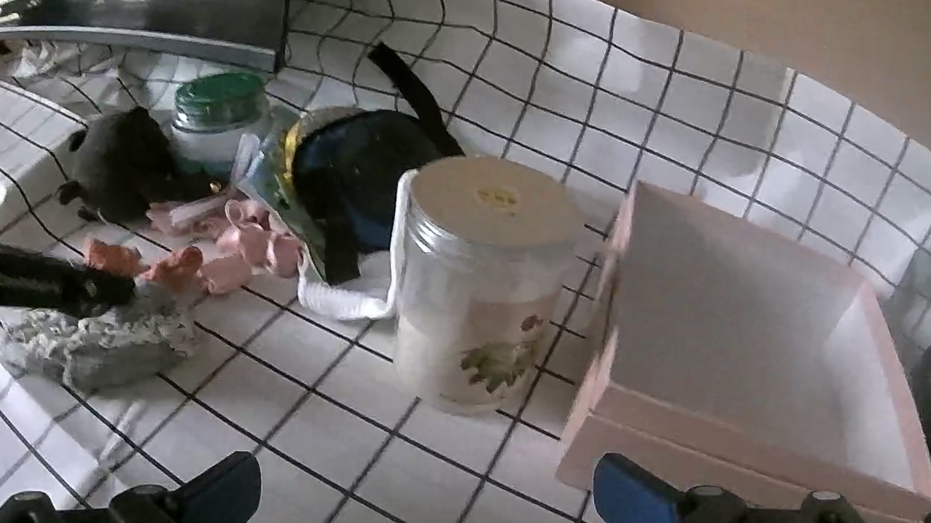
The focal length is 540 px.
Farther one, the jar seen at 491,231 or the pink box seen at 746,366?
pink box
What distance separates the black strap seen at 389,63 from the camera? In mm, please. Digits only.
376
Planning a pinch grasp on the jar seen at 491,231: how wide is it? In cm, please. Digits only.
6.5
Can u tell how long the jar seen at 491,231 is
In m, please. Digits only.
0.119
